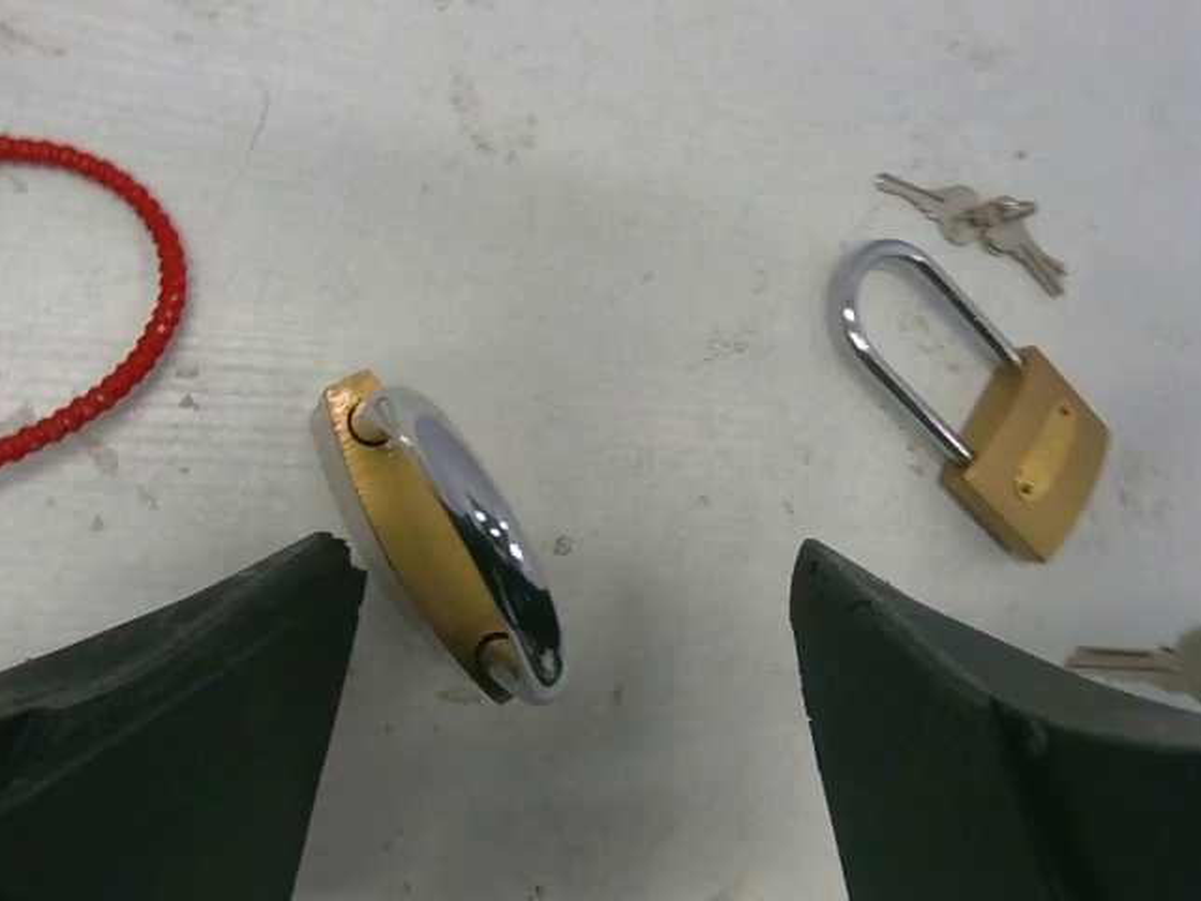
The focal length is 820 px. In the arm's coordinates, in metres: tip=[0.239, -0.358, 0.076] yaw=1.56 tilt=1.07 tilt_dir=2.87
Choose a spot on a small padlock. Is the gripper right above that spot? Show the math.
Small padlock: at (443, 545)
Spot straight below the gripper: (474, 553)
Offset right in the picture ≈ -0.020 m
Offset up in the picture ≈ 0.001 m
Picture right, in the arm's axes = (cos(yaw), sin(yaw)) = (cos(1.56), sin(1.56)) = (0.011, 1.000)
Picture up, in the arm's axes = (-sin(yaw), cos(yaw)) = (-1.000, 0.011)
Move = offset right × picture right + offset up × picture up = -0.020 × (0.011, 1.000) + 0.001 × (-1.000, 0.011) = (-0.001, -0.020) m
New position = tip + move = (0.239, -0.358) + (-0.001, -0.020) = (0.238, -0.378) m
Length of the move = √((-0.001)² + (-0.020)²) = 0.02002 m
Lined up (within 0.02 m)? 0.02002 ≥ 0.02, so no
